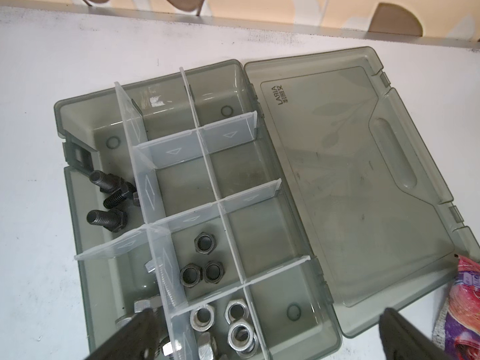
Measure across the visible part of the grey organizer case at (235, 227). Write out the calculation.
Physical size ~ 40.1 cm
Edge pixels: (78, 260), (446, 185)
Size in the image = sqrt((446 - 78)**2 + (260 - 185)**2) = 376 px
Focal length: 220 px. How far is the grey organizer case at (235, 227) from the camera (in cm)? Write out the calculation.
Distance = focal length * physical size / size in the image = 220 * 40.1 / 376 = 23.5 cm
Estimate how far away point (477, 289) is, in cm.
22.9
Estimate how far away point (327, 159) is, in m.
0.289
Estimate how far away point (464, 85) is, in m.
0.344
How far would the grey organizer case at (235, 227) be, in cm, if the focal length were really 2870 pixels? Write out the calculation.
Distance = focal length * physical size / size in the image = 2870 * 40.1 / 376 = 306.1 cm
